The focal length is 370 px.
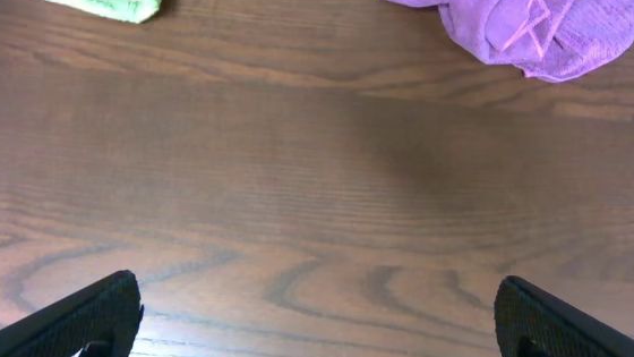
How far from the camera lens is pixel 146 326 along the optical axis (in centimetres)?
32.7

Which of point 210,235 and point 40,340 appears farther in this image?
point 210,235

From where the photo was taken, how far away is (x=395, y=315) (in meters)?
0.35

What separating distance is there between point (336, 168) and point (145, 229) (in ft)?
0.64

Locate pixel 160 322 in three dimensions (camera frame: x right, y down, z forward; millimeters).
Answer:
(-140, 129, 329)

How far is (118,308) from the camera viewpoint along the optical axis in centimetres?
8.7

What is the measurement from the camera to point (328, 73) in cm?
40.4

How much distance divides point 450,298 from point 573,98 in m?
0.28

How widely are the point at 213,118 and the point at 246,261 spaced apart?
0.490 ft

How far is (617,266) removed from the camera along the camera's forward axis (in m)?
0.38

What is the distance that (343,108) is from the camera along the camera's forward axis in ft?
1.30

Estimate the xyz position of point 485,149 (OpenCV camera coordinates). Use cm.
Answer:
(18.2, -3.2, 39.8)

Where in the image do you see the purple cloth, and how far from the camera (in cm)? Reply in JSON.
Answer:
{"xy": [521, 17], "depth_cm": 39.3}

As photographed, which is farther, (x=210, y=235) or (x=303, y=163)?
(x=303, y=163)

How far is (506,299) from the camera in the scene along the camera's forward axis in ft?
0.30

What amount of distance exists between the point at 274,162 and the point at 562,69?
0.34 meters

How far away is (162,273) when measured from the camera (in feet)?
1.11

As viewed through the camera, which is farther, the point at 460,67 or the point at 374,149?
the point at 460,67
